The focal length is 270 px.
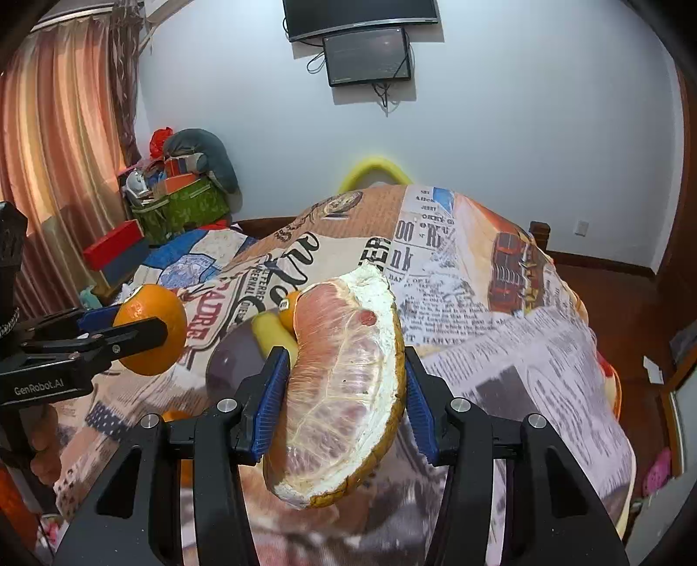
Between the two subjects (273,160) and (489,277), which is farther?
(273,160)

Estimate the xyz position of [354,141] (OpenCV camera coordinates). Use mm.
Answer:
(69, -758, 1239)

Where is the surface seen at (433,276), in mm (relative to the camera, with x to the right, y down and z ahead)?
(139, -18, 389)

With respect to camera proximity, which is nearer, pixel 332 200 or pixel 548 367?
pixel 548 367

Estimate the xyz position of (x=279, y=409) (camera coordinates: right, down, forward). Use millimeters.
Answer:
(-23, 44, 90)

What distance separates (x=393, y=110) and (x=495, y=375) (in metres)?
1.290

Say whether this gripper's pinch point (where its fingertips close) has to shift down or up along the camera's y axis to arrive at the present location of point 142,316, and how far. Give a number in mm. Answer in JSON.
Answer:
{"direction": "up", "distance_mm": 19}

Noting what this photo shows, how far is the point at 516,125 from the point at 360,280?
140.2cm

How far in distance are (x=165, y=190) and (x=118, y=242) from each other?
541 mm

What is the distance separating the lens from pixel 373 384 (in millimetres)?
88

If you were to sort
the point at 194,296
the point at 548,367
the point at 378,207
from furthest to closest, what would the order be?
1. the point at 378,207
2. the point at 194,296
3. the point at 548,367

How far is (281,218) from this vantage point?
92.8 centimetres

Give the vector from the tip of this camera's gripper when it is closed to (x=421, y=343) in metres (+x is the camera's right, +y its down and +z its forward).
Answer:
(0.085, 0.022, 0.144)

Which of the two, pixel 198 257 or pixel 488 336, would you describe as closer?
pixel 488 336

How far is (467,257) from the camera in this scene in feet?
1.370

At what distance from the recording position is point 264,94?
45.91 inches

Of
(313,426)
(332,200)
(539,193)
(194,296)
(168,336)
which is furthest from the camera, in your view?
(539,193)

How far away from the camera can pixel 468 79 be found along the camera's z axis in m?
0.868

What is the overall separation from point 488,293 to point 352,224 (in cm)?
28.2

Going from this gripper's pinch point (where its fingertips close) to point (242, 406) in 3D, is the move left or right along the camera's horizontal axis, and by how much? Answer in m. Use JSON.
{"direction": "left", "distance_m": 0.032}

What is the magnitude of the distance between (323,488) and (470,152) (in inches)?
56.07

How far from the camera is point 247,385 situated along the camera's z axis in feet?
0.283

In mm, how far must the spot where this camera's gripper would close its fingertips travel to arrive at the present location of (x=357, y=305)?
32

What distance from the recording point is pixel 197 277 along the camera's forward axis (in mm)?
816

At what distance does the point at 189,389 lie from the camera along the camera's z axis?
0.245 m

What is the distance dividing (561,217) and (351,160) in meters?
1.236

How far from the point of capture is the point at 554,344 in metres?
0.234
